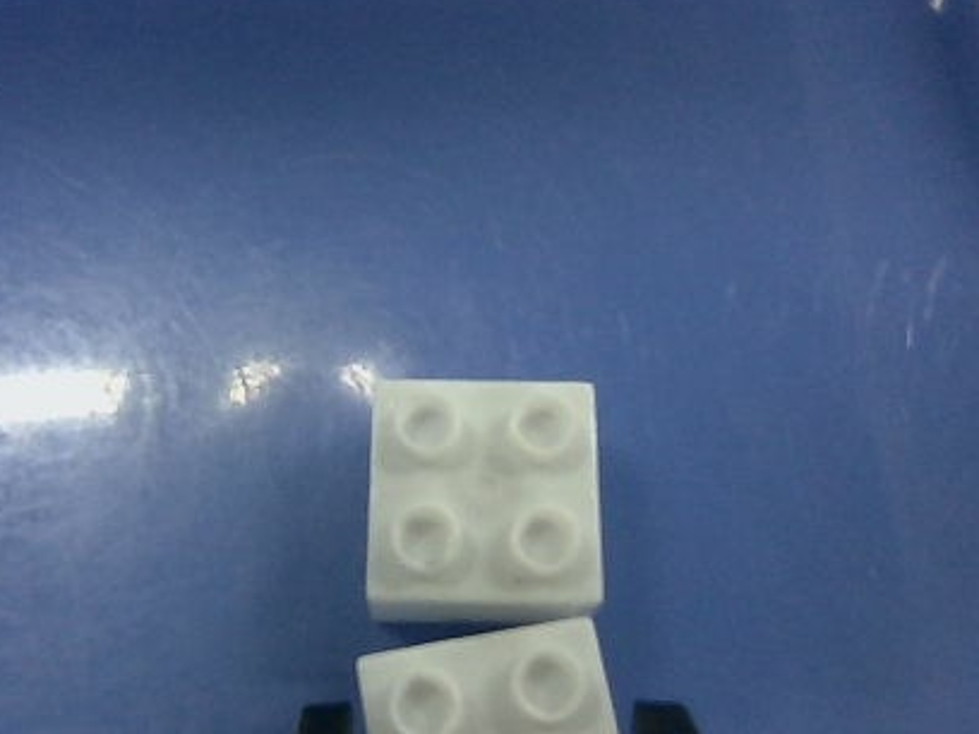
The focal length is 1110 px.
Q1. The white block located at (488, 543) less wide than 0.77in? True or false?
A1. false

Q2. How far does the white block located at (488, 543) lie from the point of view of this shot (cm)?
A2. approx. 15.0cm

